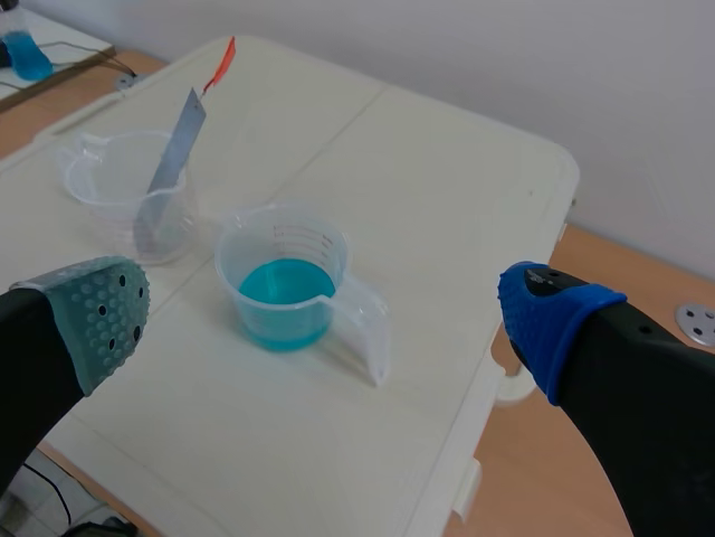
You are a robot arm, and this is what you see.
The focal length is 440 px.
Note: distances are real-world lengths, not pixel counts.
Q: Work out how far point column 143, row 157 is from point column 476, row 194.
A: Approximately 33.9 centimeters.
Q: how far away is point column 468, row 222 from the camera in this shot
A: Somewhere near 46.4 centimeters.
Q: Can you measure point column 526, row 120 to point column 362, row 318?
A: It comes to 55.0 centimeters.
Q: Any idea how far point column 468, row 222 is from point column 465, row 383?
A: It's about 18.2 centimeters.
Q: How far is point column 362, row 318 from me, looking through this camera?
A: Roughly 29.5 centimeters from the viewpoint.
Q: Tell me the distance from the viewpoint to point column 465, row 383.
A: About 35.3 centimeters from the camera.
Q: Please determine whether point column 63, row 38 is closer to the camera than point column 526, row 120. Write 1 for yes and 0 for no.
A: 0
